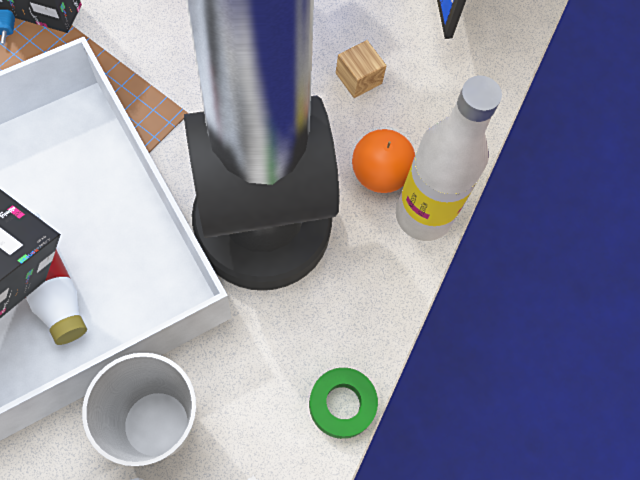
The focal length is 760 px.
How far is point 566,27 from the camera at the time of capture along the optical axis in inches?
66.39

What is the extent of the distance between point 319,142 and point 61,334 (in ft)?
0.95

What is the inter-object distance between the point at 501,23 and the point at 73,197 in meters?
0.51

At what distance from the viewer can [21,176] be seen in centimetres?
76.7

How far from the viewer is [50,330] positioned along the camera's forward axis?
685 mm

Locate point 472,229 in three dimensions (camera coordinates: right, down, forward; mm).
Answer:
(299, -21, 1499)

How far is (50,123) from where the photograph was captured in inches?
31.10

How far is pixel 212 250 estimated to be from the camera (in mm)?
720

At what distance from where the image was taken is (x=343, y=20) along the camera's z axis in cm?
86.5

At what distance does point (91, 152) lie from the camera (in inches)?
30.75

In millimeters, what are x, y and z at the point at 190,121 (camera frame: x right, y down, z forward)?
(-102, -94, 605)

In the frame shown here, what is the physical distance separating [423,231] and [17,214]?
1.218 ft

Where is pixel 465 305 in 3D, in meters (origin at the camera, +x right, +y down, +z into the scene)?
(0.274, 0.124, 1.442)

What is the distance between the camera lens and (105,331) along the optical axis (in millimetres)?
716

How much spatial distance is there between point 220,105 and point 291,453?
335mm

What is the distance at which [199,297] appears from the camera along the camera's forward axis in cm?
73.3

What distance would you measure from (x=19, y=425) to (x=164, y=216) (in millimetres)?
233
